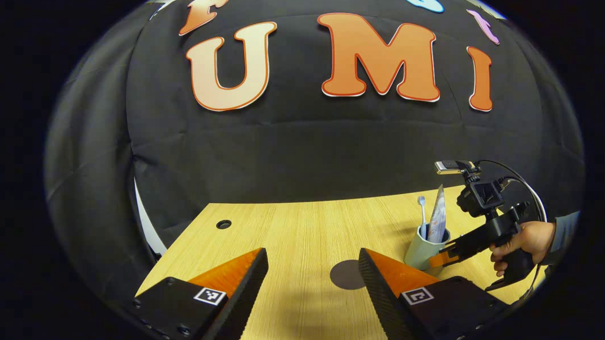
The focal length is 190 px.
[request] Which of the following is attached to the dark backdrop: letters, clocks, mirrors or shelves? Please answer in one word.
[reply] Letters
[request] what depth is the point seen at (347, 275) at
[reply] Looks like 348 millimetres.
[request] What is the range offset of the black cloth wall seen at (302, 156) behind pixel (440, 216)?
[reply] Estimated 329 millimetres.
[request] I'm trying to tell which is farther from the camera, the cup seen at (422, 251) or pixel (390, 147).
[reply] The farther one is pixel (390, 147).
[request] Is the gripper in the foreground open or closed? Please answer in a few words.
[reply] It is open.
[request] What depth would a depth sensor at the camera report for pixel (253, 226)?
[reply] Pixel (253, 226) sits about 569 millimetres away.
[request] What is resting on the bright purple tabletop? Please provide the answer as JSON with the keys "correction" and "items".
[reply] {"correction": "The tabletop is not purple; it is a light, yellowish wood colour.", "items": ["a pale cup holding a toothbrush and another item"]}
